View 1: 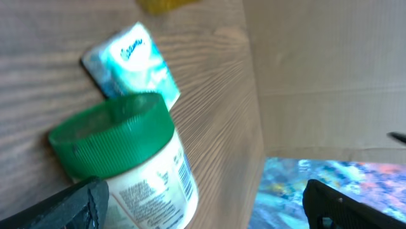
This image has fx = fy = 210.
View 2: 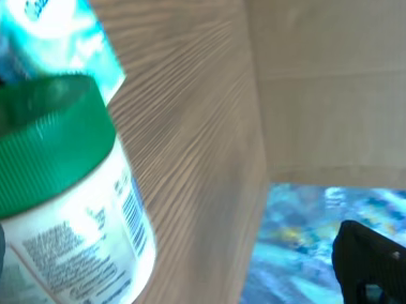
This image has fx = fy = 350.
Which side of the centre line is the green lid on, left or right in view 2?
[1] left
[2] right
1

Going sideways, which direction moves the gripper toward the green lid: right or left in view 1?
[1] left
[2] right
1

